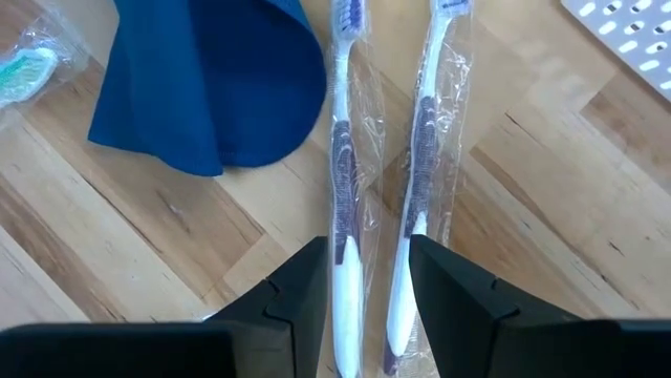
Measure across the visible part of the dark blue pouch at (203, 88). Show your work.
Real size ≈ 10.2 cm
Edges: (101, 88), (325, 88)
Apparent size = 325 - 101 = 224 px
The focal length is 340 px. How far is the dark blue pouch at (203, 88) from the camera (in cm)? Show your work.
Distance = focal length · real size / apparent size = 340 · 10.2 / 224 = 15.5 cm
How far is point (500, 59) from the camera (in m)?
0.149
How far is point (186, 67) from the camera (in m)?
0.133
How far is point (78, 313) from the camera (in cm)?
15.6
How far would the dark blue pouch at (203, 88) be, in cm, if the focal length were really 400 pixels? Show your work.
Distance = focal length · real size / apparent size = 400 · 10.2 / 224 = 18.2 cm
